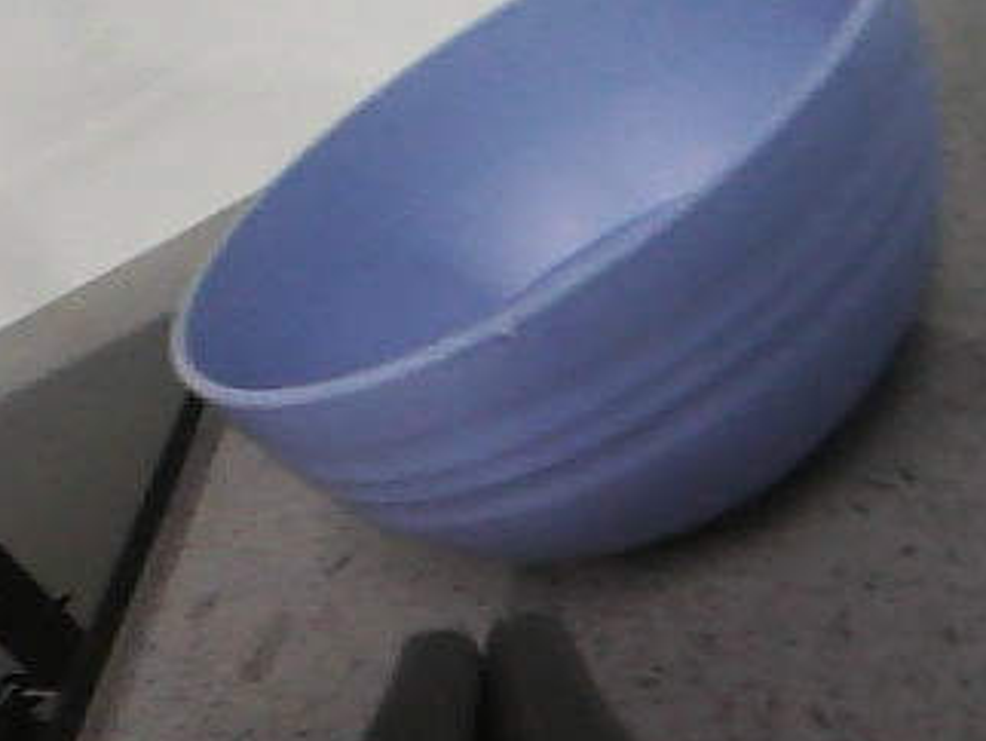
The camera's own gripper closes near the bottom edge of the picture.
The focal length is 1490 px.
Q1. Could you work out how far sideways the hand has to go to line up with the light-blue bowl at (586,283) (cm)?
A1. right by 1.4 cm

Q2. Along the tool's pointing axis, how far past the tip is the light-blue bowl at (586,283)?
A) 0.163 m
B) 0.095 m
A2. B) 0.095 m

